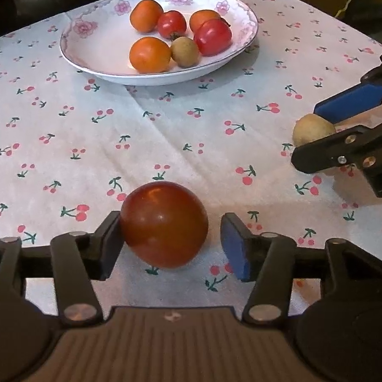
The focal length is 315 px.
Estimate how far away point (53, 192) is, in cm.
19.1
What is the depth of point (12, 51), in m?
0.332
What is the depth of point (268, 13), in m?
0.342
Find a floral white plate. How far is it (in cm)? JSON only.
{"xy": [102, 51], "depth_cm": 28.7}
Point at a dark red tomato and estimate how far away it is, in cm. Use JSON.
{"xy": [164, 225], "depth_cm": 12.8}
